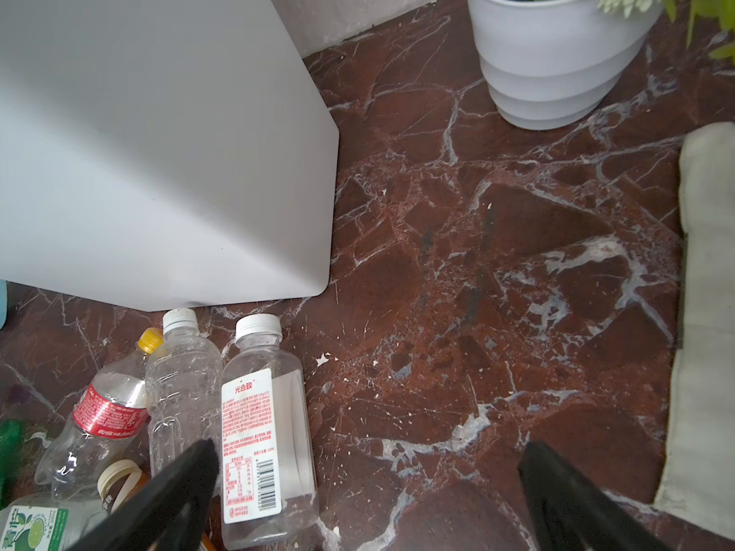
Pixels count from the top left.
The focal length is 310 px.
Operator: Suppose the white cap @ x=261, y=322 gets carried past the potted plant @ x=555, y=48 to its far side. Would it go right or left across the image?
Robot: right
Operator: Suppose the potted plant is to be moved into the white cap @ x=261, y=322's column of the photo. Is the needed shift toward the left?
Robot: yes
Operator: If you spun the picture half a turn, which of the potted plant or the white cap @ x=261, y=322 would sit higher in the frame?
Robot: the white cap
Operator: In pixel coordinates with the origin at the top-left and y increasing downward, which has the larger y value: the white cap @ x=261, y=322 or the potted plant?
Robot: the white cap
